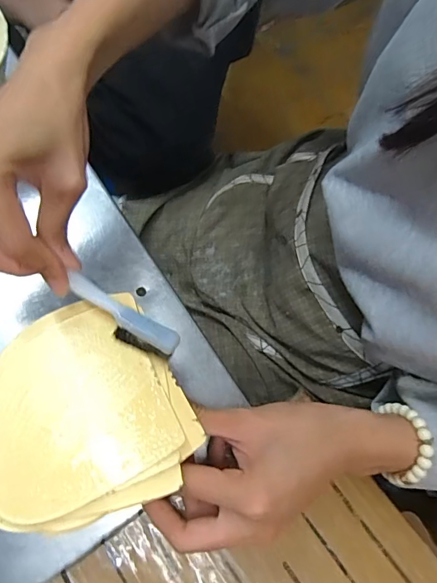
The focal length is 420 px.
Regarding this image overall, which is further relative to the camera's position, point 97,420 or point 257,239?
point 257,239

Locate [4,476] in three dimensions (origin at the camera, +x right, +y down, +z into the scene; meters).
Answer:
(-0.118, 0.101, 0.210)

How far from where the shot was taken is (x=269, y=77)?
140.4 centimetres

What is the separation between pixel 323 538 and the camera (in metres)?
0.298

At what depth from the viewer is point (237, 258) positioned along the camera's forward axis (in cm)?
50.7

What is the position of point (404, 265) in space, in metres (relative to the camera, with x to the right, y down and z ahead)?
(0.101, -0.014, 0.262)

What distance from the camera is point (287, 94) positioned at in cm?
146.4

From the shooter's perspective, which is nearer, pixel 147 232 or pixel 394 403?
pixel 394 403

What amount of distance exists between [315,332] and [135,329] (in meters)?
0.208

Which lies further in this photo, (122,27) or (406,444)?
(406,444)

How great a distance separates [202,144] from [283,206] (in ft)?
0.601

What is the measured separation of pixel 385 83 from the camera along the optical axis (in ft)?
0.857

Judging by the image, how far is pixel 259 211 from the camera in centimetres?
50.8

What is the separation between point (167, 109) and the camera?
50.7 centimetres

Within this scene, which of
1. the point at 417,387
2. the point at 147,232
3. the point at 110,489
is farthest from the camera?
the point at 147,232

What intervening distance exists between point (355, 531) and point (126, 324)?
0.215 m

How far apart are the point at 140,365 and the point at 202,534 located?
10.4 centimetres

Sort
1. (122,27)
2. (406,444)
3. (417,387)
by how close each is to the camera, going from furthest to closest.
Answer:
(417,387)
(406,444)
(122,27)

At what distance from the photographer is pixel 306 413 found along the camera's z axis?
270 millimetres

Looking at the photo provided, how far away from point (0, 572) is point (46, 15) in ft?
2.545

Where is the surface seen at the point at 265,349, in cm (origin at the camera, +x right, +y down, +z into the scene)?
(4.3, 6.2, 45.4)

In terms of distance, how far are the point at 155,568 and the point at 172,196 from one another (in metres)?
0.420

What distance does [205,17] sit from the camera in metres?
0.304
